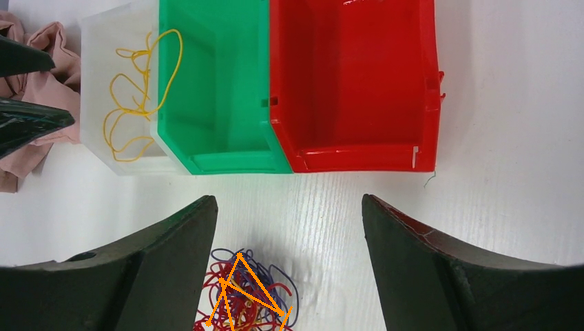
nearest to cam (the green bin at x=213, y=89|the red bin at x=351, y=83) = the red bin
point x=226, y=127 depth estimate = 344 millimeters
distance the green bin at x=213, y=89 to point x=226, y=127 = 48 millimeters
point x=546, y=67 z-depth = 229 millimeters
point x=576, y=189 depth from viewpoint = 220 millimeters
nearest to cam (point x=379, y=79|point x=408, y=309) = point x=408, y=309
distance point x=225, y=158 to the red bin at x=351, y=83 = 143 millimeters
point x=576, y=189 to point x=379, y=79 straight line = 172 millimeters
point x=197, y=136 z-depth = 318 millimeters
